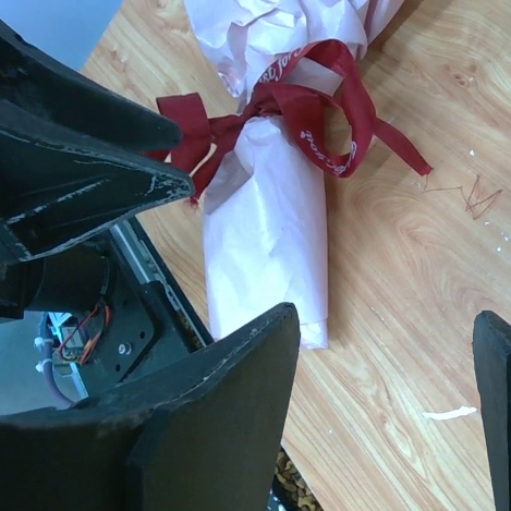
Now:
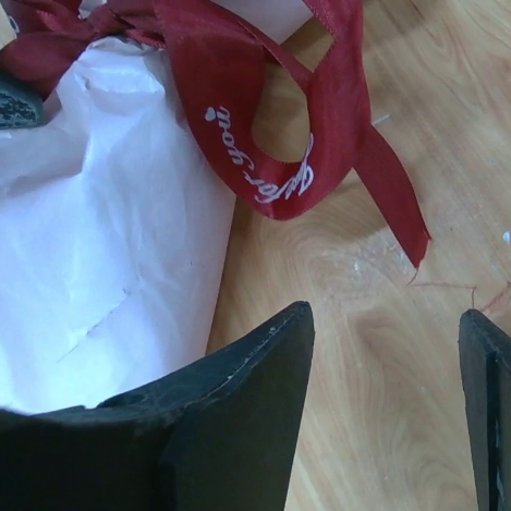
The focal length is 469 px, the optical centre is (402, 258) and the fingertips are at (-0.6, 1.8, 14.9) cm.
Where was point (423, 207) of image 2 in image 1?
[423, 155]
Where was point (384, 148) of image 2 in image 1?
[396, 133]
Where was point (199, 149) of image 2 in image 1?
[302, 153]
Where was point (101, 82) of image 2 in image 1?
[253, 135]
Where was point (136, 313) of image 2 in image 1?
[289, 239]
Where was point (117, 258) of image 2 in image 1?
[274, 214]
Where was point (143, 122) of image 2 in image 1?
[274, 146]
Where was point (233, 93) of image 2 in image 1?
[310, 122]
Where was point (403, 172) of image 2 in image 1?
[409, 142]
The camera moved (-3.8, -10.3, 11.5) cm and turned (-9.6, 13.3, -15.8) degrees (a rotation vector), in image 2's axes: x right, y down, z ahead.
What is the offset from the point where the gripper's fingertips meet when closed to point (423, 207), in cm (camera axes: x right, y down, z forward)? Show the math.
Same point in image 1: (423, 155)
Lens distortion: small
Corrected for the turn = (423, 155) rotated by (9.6, -13.3, 15.8) degrees = (353, 63)
Parallax in y = 63 - 207 = -144 px
Pixels from centre = 63 - 258 = -195 px
Depth = (focal length * move down - pixels from centre * move ahead) / parallax = (469 * (-10.3) - (-195) * 11.5) / (-144) = (-4830.7 - (-2242.5)) / (-144) = -2588.2 / (-144) = 18.0 cm
Right of the camera = (x - centre x) * depth / focal length = (423 - 402) * 18.0 / 469 = 0.8 cm
Down from the camera = (y - centre y) * depth / focal length = (207 - 258) * 18.0 / 469 = -2.0 cm
From the fingertips = (right, down, depth) - fingertips = (0.8, -2.0, 18.0) - (-0.6, 1.8, 14.9) = (1.4, -3.8, 3.1) cm
Between the fingers? no
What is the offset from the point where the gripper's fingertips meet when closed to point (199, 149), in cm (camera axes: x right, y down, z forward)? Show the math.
Same point in image 1: (302, 153)
Lens distortion: small
Corrected for the turn = (302, 153) rotated by (9.6, -13.3, 15.8) degrees = (221, 12)
Parallax in y = 12 - 149 = -137 px
Pixels from centre = 12 - 258 = -246 px
Depth = (focal length * move down - pixels from centre * move ahead) / parallax = (469 * (-10.3) - (-246) * 11.5) / (-137) = (-4830.7 - (-2829)) / (-137) = -2001.7 / (-137) = 14.6 cm
Right of the camera = (x - centre x) * depth / focal length = (199 - 402) * 14.6 / 469 = -6.3 cm
Down from the camera = (y - centre y) * depth / focal length = (149 - 258) * 14.6 / 469 = -3.4 cm
From the fingertips = (right, down, depth) - fingertips = (-6.3, -3.4, 14.6) - (-0.6, 1.8, 14.9) = (-5.7, -5.2, -0.3) cm
Between the fingers? no
